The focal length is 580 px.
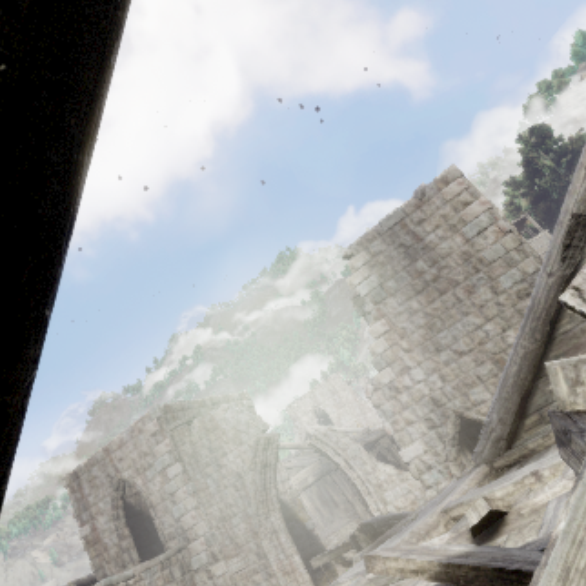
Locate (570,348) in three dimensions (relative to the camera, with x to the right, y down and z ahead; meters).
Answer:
(3.93, 0.75, 9.06)

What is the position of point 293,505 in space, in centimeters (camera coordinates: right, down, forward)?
(-14, 842, 2452)

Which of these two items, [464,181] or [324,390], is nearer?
[464,181]

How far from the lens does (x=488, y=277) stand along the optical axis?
54.8 feet

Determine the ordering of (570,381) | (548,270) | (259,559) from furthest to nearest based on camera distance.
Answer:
(259,559) → (548,270) → (570,381)

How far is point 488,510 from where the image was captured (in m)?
4.82

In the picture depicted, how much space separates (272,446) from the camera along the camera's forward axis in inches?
776

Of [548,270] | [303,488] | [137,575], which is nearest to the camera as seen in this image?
[548,270]

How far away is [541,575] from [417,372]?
1624cm

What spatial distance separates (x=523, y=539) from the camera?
447 cm

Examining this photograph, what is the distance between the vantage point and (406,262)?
17.8 metres

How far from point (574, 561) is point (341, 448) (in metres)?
17.3

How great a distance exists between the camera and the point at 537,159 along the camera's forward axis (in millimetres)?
57048

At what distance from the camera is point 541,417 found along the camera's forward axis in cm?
927

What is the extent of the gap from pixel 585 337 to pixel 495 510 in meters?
4.96

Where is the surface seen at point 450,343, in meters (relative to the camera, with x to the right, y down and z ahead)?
(4.27, 1.31, 17.10)

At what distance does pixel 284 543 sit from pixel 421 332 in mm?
8065

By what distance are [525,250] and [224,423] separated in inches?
434

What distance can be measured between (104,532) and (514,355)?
1862 cm

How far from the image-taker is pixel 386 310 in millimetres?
17992

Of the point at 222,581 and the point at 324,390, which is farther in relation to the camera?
the point at 324,390

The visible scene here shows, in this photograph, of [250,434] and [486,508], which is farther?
[250,434]

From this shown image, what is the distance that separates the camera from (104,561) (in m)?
22.2
